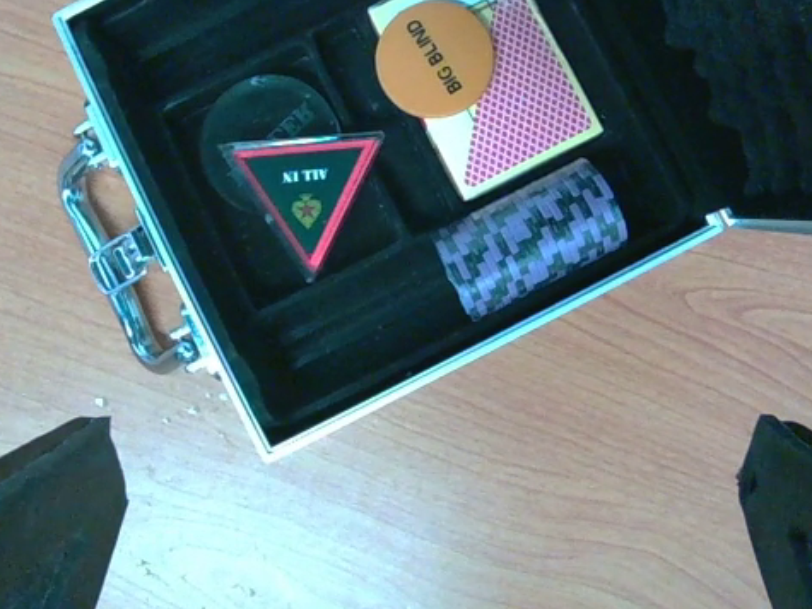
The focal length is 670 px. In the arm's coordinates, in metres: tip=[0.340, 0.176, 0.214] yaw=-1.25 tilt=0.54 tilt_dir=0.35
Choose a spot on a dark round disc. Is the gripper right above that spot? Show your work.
Dark round disc: at (264, 117)
Going straight down, the gripper lands at: (441, 341)
Error right in the picture ≈ -0.078 m
Error up in the picture ≈ 0.094 m
Picture right, in the arm's axes = (cos(yaw), sin(yaw)) = (cos(-1.25), sin(-1.25)) = (0.315, -0.949)
Picture up, in the arm's axes = (-sin(yaw), cos(yaw)) = (0.949, 0.315)
Move = error right × picture right + error up × picture up = -0.078 × (0.315, -0.949) + 0.094 × (0.949, 0.315) = (0.065, 0.104) m
New position = tip + move = (0.340, 0.176) + (0.065, 0.104) = (0.405, 0.280) m
Distance to move = √(0.065² + 0.104²) = 0.123 m
Lined up (within 0.02 m)? 0.123 ≥ 0.02, so no
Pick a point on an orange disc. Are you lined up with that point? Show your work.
Orange disc: at (429, 65)
Going straight down, the gripper lands at: (441, 341)
Error right in the picture ≈ -0.006 m
Error up in the picture ≈ 0.112 m
Picture right, in the arm's axes = (cos(yaw), sin(yaw)) = (cos(-1.25), sin(-1.25)) = (0.315, -0.949)
Picture up, in the arm's axes = (-sin(yaw), cos(yaw)) = (0.949, 0.315)
Move = error right × picture right + error up × picture up = -0.006 × (0.315, -0.949) + 0.112 × (0.949, 0.315) = (0.104, 0.041) m
New position = tip + move = (0.340, 0.176) + (0.104, 0.041) = (0.444, 0.217) m
Distance to move = √(0.104² + 0.041²) = 0.112 m
Lined up (within 0.02 m)? 0.112 ≥ 0.02, so no
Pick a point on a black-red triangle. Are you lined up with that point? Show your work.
Black-red triangle: at (308, 194)
Going straight down, the gripper lands at: (441, 341)
Error right in the picture ≈ -0.057 m
Error up in the picture ≈ 0.060 m
Picture right, in the arm's axes = (cos(yaw), sin(yaw)) = (cos(-1.25), sin(-1.25)) = (0.315, -0.949)
Picture up, in the arm's axes = (-sin(yaw), cos(yaw)) = (0.949, 0.315)
Move = error right × picture right + error up × picture up = -0.057 × (0.315, -0.949) + 0.060 × (0.949, 0.315) = (0.039, 0.073) m
New position = tip + move = (0.340, 0.176) + (0.039, 0.073) = (0.379, 0.249) m
Distance to move = √(0.039² + 0.073²) = 0.083 m
Lined up (within 0.02 m)? 0.083 ≥ 0.02, so no
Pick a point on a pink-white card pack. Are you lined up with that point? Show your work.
Pink-white card pack: at (520, 100)
Going straight down, the gripper lands at: (441, 341)
Error right in the picture ≈ 0.031 m
Error up in the picture ≈ 0.099 m
Picture right, in the arm's axes = (cos(yaw), sin(yaw)) = (cos(-1.25), sin(-1.25)) = (0.315, -0.949)
Picture up, in the arm's axes = (-sin(yaw), cos(yaw)) = (0.949, 0.315)
Move = error right × picture right + error up × picture up = 0.031 × (0.315, -0.949) + 0.099 × (0.949, 0.315) = (0.104, 0.002) m
New position = tip + move = (0.340, 0.176) + (0.104, 0.002) = (0.444, 0.178) m
Distance to move = √(0.104² + 0.002²) = 0.104 m
Lined up (within 0.02 m)? 0.104 ≥ 0.02, so no
